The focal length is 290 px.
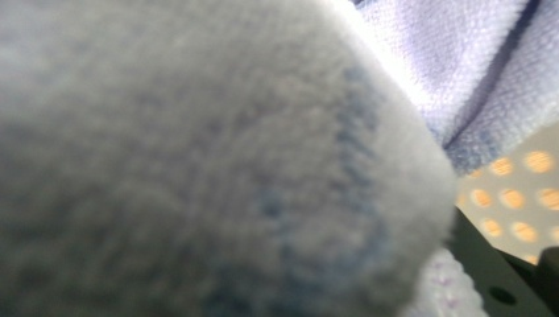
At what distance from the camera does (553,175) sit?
109mm

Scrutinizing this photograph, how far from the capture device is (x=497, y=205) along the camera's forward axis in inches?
5.33

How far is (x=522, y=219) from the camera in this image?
12.6 cm

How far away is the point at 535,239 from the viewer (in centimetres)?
12.3

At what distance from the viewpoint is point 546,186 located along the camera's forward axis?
0.370 ft

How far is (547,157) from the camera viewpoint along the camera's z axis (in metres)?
0.109

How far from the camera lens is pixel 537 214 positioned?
4.70 inches

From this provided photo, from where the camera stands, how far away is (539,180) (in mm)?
114

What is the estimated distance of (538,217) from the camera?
119mm
